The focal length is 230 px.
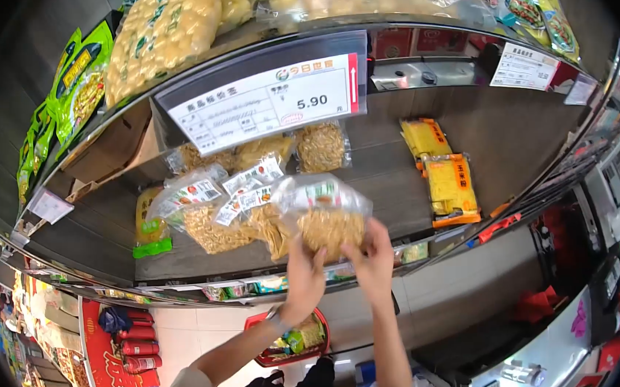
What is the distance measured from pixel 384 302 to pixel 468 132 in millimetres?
477

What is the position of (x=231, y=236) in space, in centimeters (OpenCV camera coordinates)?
(-18.8, 10.3, 51.1)

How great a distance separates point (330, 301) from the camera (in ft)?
4.619

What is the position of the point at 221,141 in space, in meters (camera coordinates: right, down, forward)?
(-0.050, -0.030, 0.118)

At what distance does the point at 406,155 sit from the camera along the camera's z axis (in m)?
0.615

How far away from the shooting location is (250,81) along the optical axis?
0.297 ft

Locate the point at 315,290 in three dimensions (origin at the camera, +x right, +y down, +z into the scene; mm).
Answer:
(8, 163, 353)

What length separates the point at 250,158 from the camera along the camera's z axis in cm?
49.3

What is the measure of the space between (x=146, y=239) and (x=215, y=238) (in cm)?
34.3

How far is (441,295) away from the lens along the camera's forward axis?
50.31 inches

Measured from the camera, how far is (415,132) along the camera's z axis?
0.559 meters

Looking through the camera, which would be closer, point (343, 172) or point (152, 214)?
point (152, 214)

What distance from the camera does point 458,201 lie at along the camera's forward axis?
0.480 m

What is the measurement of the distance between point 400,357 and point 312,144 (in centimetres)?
52.3

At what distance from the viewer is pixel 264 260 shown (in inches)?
20.68

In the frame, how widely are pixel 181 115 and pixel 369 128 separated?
0.601 meters

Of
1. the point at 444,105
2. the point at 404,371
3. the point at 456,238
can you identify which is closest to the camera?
the point at 404,371

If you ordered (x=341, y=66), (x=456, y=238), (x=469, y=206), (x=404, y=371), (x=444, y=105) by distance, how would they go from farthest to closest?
(x=456, y=238) > (x=444, y=105) > (x=469, y=206) > (x=404, y=371) > (x=341, y=66)

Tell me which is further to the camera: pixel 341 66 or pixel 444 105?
pixel 444 105

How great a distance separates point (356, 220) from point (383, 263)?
8.9 cm

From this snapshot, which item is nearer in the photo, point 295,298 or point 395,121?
point 295,298

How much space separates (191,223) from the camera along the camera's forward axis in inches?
18.71

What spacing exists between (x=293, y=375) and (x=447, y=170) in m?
1.526
